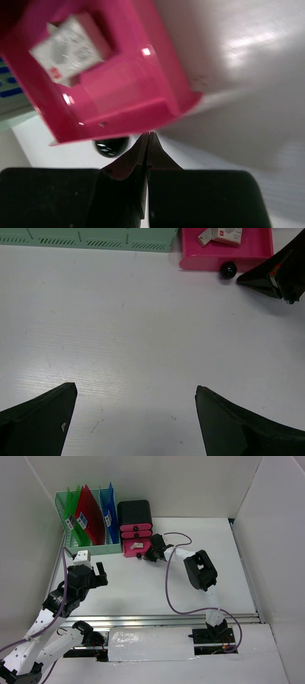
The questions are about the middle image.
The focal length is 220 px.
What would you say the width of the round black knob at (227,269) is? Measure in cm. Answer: about 2.9cm
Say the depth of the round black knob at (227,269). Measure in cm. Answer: about 39.6cm
